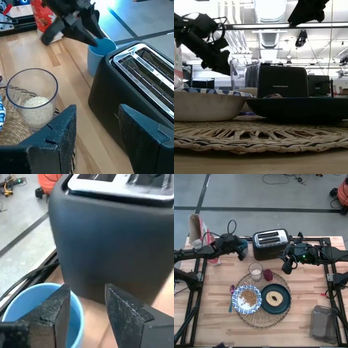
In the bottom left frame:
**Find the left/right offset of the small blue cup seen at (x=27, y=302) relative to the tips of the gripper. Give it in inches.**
left: 2.4in

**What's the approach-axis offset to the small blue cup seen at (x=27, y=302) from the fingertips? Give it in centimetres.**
~4.8cm

